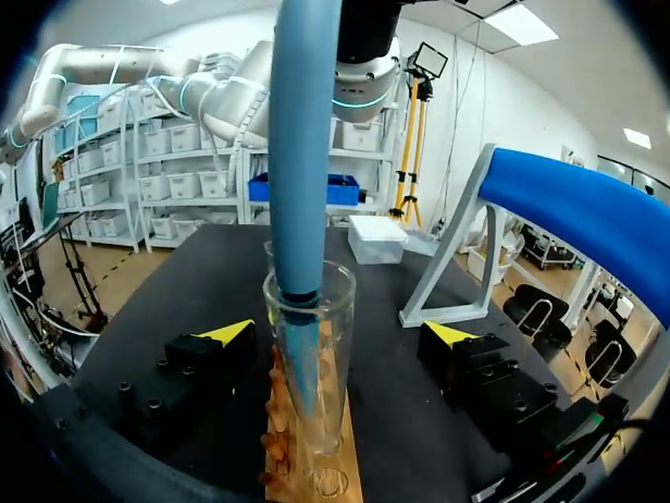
Pixel <226, 215>: how much farther than pixel <412, 348>? No need to be exact. Answer: 1.7m
Find the depth of pixel <401, 112>. No need to be exact. Answer: 1.4m
So how far away from us is pixel <395, 412> in this picture? No need to be exact. Answer: 0.2m
What is the distance between the camera and pixel <478, 120>? No need to be exact. Answer: 2.0m
For the log: distance between pixel <401, 112> and pixel <412, 348>? No need to be exact. Answer: 1.7m
What distance is pixel <495, 196> from the camera at? No need to be exact. Answer: 0.2m
How much is the distance from pixel <478, 120> to pixel <494, 86>? No need to be exact. Answer: 0.6m
